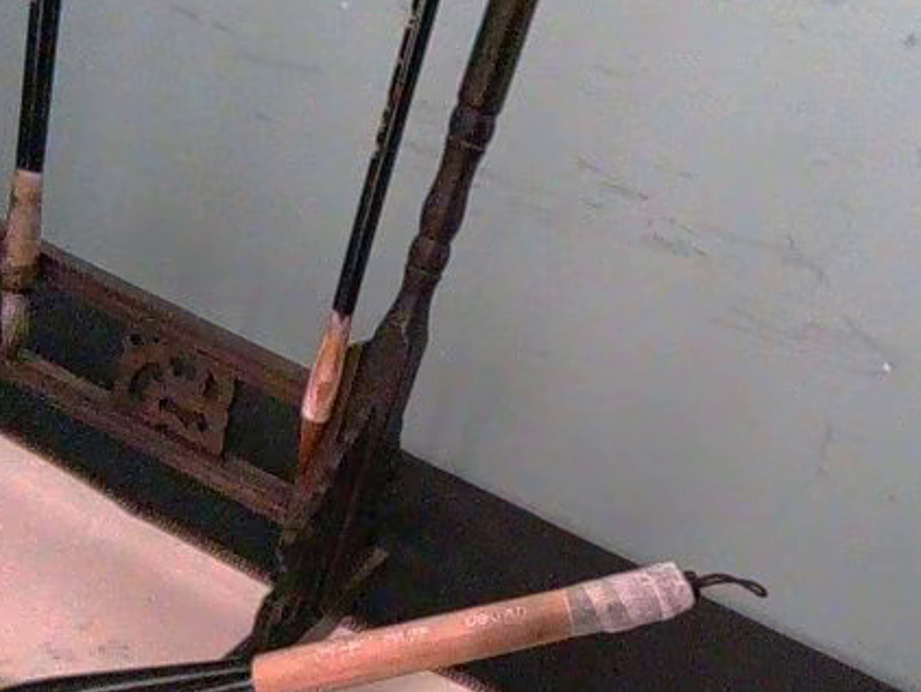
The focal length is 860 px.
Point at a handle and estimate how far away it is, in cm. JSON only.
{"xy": [631, 599], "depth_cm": 22.5}
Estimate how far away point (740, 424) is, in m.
0.440
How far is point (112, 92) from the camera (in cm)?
47.2
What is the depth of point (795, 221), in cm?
39.9
